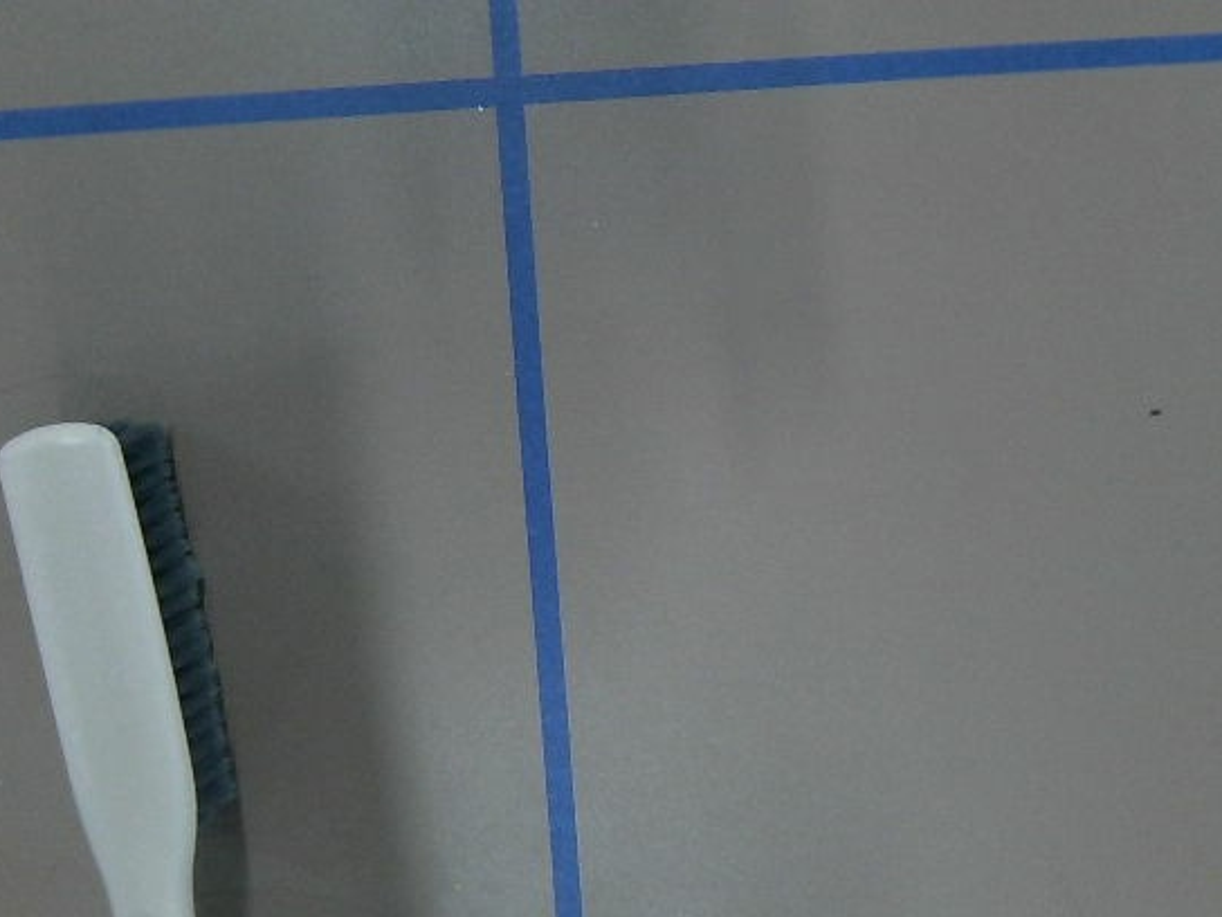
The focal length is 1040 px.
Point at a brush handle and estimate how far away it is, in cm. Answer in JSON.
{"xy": [64, 473], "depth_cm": 32.2}
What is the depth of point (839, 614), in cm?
38.4
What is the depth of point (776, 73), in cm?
36.8
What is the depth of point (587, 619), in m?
0.38
